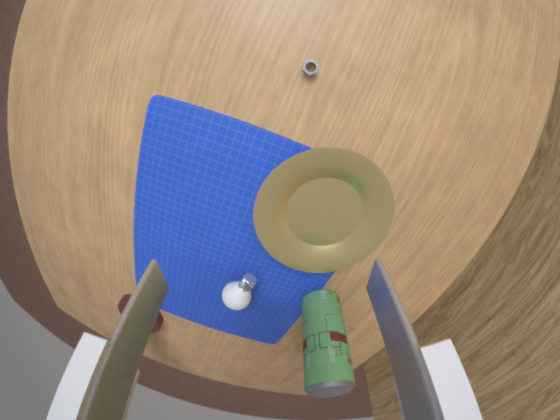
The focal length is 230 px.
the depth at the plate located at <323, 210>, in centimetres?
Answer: 22.7
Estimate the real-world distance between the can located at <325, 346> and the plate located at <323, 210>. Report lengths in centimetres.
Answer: 14.4
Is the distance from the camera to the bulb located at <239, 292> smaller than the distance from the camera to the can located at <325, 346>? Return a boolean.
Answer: false
